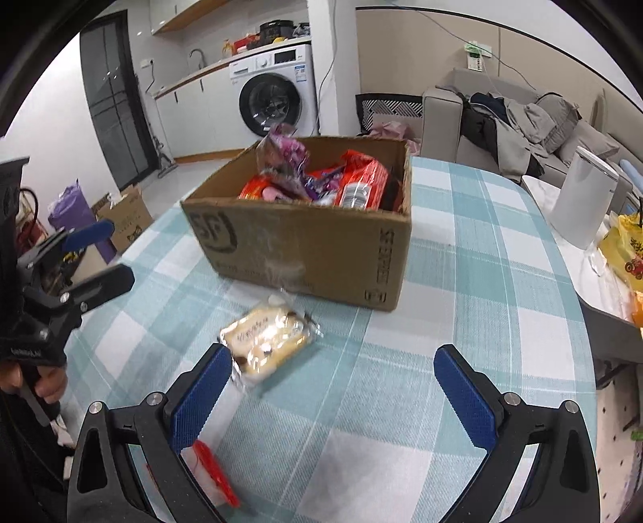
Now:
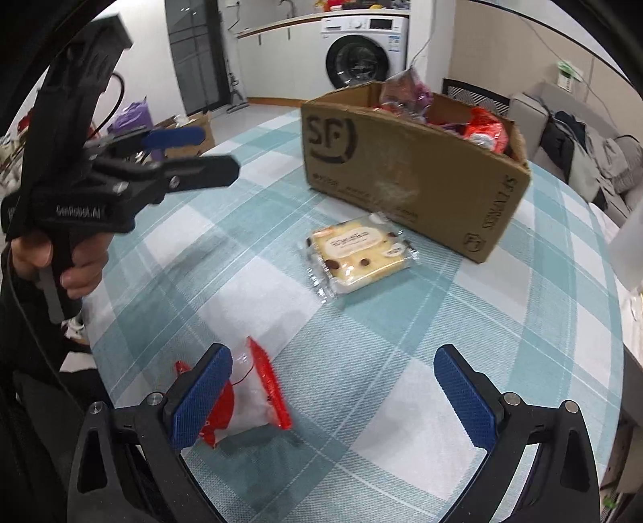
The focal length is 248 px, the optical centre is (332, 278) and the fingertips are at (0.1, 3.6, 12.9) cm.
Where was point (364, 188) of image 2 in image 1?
[259, 269]
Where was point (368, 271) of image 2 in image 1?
[272, 359]
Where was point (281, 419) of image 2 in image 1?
[230, 499]
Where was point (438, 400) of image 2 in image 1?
[365, 460]
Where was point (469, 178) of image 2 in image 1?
[346, 242]
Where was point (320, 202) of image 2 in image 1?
[228, 288]
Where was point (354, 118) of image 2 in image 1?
[225, 211]
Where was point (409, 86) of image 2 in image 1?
[275, 151]
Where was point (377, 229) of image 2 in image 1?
[276, 312]
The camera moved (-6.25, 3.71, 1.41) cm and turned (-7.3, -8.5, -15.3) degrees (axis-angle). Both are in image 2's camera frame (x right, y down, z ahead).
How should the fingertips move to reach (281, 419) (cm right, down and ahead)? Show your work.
Match in image 1: (230, 499)
Lens distortion: too large to triangulate
Depth: about 13.1 cm
Right of the camera: about -3.1 cm
Down from the camera: about 8.6 cm
Offset = (right, down, depth) - fingertips = (-3.1, 8.6, 13.1) - (0.1, 3.6, 12.9) = (-3.2, 5.0, 0.2) cm
Would the fingertips close on that exact spot? no
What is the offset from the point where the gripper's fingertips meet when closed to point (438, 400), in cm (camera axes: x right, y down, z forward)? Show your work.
Match in image 1: (365, 460)
Lens distortion: too large to triangulate
Depth: about 15.0 cm
Right of the camera: about 7.7 cm
Down from the camera: about 8.7 cm
Offset = (right, down, depth) - fingertips = (7.7, 8.7, 15.0) - (0.1, 3.6, 12.9) = (7.6, 5.1, 2.1) cm
Would the fingertips close on that exact spot? no
